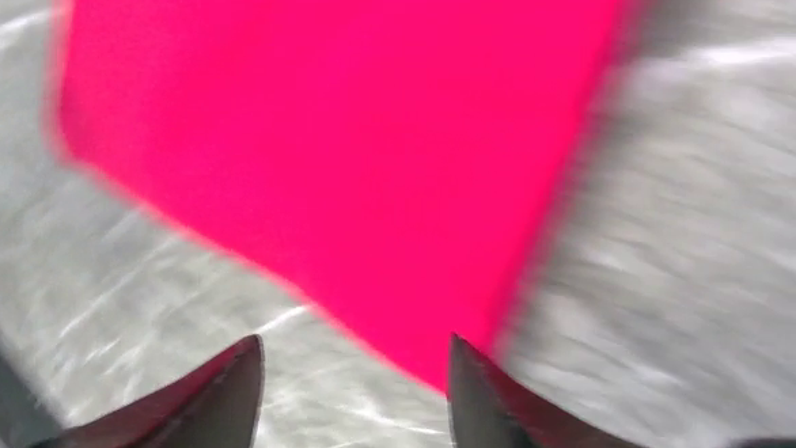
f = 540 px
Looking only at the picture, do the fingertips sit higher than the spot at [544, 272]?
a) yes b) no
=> b) no
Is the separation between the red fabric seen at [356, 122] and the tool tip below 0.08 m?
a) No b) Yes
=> a) No
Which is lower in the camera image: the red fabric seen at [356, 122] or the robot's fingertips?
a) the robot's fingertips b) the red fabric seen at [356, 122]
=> a) the robot's fingertips
